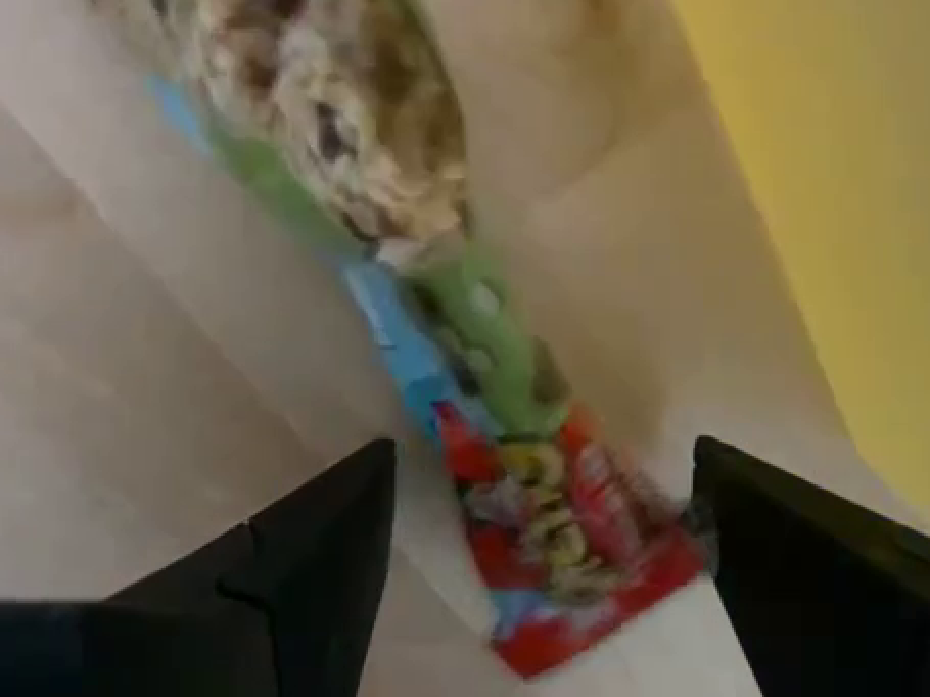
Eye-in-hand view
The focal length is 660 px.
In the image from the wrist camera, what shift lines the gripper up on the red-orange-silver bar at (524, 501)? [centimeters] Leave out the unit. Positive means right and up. (-0.3, -0.4)
